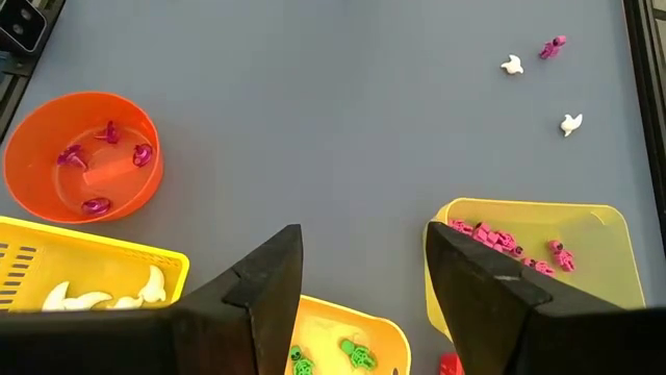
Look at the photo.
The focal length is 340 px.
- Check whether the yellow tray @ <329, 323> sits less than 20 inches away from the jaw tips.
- Yes
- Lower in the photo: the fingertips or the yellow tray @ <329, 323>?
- The yellow tray @ <329, 323>
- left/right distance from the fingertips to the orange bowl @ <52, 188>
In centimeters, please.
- 26.5 centimeters left
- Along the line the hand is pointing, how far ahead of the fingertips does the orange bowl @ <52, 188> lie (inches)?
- About 7.4 inches
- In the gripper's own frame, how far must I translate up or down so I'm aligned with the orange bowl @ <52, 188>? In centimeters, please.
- 5.2 centimeters down
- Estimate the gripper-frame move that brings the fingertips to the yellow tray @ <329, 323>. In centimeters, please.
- 1.3 centimeters left, 17.3 centimeters down, 15.3 centimeters forward
